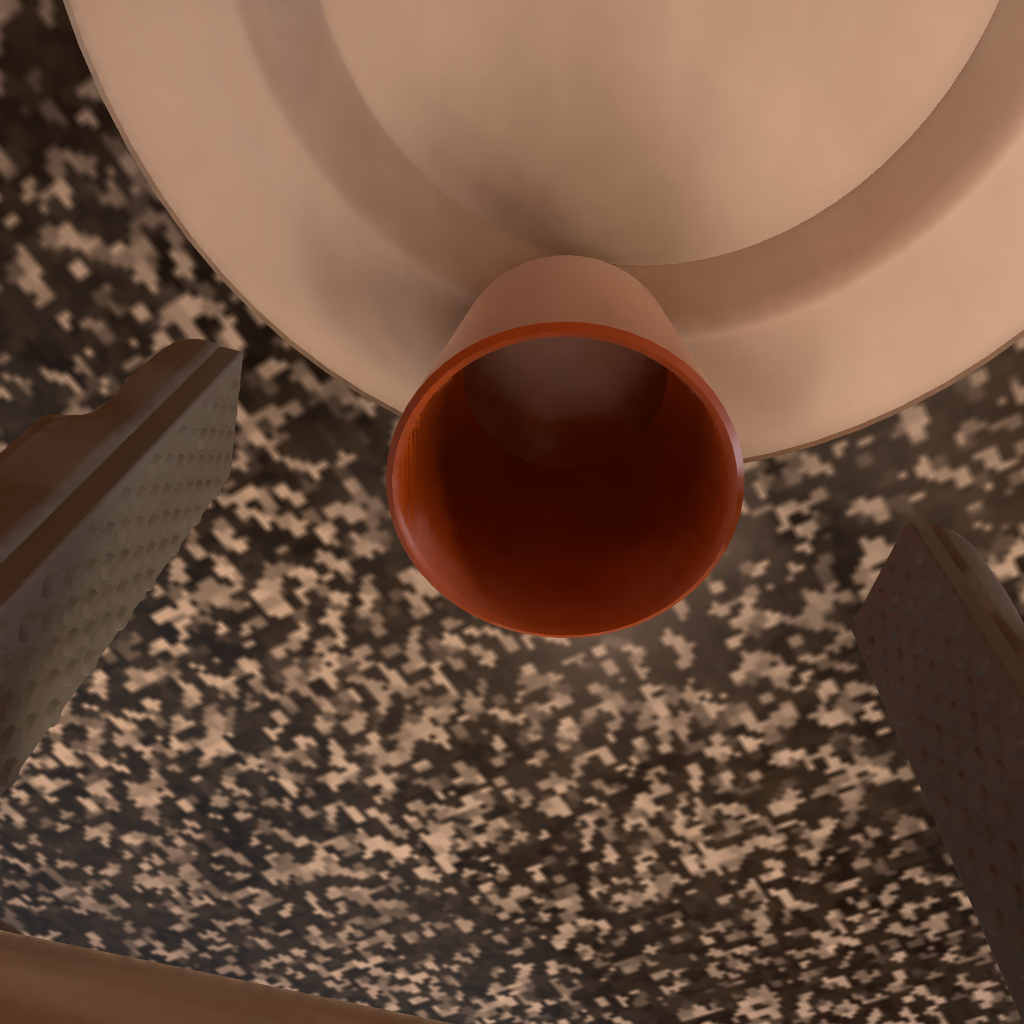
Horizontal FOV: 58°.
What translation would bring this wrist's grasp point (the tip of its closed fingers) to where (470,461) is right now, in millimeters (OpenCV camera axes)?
(-17, -8, 38)

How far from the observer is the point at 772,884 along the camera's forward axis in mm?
302

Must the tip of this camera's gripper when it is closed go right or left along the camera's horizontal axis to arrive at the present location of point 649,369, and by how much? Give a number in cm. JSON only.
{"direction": "right", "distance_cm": 2.0}

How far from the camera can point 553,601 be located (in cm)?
16.4

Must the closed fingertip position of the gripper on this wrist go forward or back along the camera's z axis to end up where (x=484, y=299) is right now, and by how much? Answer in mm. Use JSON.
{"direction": "forward", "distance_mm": 25}

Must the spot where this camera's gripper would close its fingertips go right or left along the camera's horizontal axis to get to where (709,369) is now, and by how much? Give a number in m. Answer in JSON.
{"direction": "right", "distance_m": 0.034}

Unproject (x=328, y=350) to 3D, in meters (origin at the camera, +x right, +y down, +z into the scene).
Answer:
(-0.040, -0.035, 0.201)

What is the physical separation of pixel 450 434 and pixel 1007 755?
4.28 inches

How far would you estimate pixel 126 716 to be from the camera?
28.1cm

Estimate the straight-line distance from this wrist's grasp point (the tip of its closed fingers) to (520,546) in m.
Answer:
0.03

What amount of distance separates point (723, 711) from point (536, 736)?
2.18 inches

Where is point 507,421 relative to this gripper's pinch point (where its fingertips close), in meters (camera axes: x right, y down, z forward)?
(-0.009, -0.017, 0.049)

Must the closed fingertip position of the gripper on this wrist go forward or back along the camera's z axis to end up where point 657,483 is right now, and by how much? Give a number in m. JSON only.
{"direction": "forward", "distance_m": 0.032}

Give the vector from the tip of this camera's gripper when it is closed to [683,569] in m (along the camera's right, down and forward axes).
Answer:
(0.020, 0.012, 0.008)

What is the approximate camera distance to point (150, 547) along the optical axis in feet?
0.38

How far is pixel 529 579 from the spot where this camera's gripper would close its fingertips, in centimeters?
2.7

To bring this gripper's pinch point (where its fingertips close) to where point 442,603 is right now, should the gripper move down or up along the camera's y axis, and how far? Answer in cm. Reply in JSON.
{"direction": "down", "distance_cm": 2.7}

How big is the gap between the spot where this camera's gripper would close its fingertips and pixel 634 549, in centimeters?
2.9

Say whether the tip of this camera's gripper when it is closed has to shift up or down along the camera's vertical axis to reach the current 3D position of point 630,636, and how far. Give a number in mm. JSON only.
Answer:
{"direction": "down", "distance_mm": 37}

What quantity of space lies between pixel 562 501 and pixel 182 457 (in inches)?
3.48
